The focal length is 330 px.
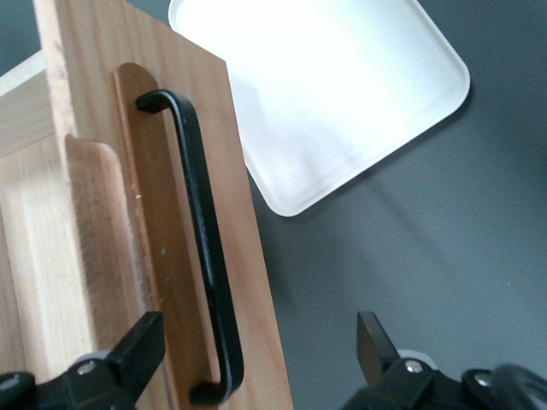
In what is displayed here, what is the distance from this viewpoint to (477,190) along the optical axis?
332 millimetres

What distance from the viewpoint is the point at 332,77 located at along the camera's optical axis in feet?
1.294

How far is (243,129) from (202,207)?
0.310m

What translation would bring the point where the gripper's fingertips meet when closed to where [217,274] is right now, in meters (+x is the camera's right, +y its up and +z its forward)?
(-0.020, 0.019, 0.010)

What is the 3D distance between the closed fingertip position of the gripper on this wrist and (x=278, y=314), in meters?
0.313

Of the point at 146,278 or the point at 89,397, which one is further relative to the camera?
the point at 146,278

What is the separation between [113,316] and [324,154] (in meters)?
0.306

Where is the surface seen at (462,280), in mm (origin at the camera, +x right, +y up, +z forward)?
(195, -79, 343)

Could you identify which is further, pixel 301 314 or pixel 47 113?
pixel 301 314

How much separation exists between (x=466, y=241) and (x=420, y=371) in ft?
0.960

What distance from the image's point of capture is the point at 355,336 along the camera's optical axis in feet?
1.319

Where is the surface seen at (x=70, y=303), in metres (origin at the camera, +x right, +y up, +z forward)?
(-0.204, -0.097, 0.322)

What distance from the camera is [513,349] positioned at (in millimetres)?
326

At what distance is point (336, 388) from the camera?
0.418 m

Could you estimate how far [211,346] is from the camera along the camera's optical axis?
190mm

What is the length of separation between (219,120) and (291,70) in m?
0.204

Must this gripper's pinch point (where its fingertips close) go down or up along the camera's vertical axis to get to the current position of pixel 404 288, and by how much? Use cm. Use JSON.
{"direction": "down", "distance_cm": 4.1}

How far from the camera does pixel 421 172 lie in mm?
355

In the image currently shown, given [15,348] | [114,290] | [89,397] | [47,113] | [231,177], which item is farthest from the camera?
[15,348]

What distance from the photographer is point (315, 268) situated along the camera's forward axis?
1.381ft

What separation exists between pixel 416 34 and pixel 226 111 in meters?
0.232

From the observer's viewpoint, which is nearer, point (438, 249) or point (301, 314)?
point (438, 249)

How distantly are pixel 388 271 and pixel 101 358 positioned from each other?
0.329m

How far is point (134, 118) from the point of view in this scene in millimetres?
175

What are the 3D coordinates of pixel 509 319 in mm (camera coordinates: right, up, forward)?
(232, -114, 326)

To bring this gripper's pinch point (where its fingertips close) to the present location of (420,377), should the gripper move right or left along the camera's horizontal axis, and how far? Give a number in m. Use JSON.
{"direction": "right", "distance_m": 0.049}

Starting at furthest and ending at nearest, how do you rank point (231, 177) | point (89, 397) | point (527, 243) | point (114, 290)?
point (527, 243), point (231, 177), point (114, 290), point (89, 397)
